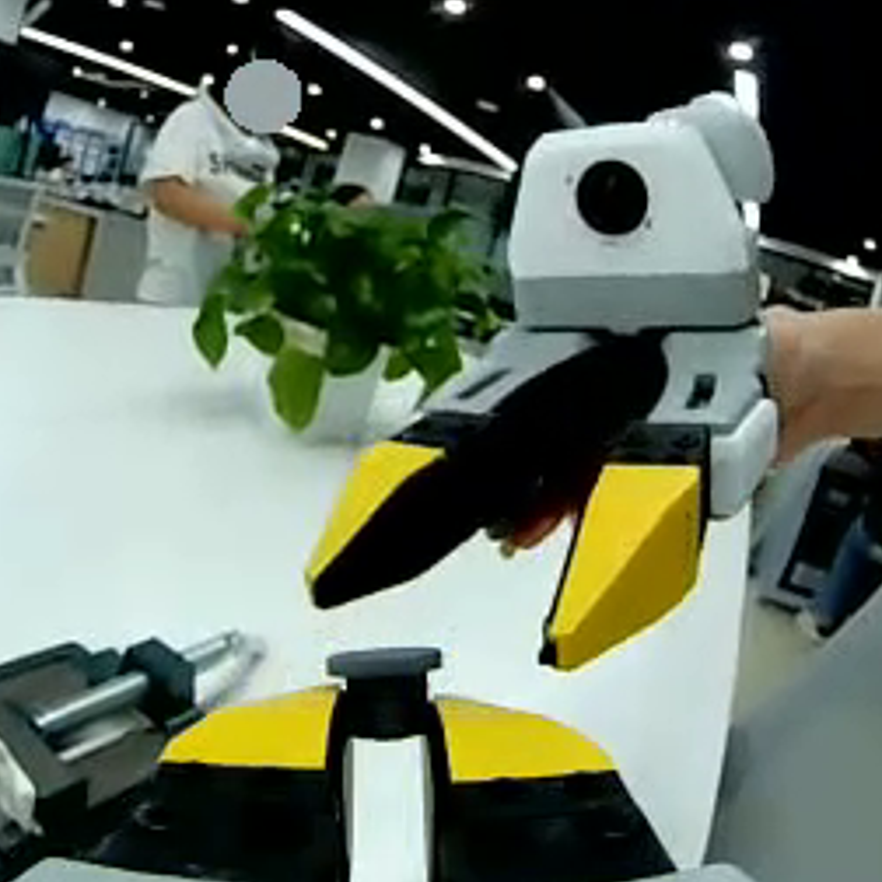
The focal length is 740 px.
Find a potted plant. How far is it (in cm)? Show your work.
Pixel: (341, 292)
Endpoints: (335, 426), (359, 210)
Span in pixels = √((359 − 335)² + (426 − 210)²) = 217 px
Actual span ≈ 24.5 cm
Depth = focal length × actual span / span in pixels = 740 × 24.5 / 217 = 83.5 cm
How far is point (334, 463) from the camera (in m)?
0.781
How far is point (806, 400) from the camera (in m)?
0.231
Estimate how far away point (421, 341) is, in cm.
82.0
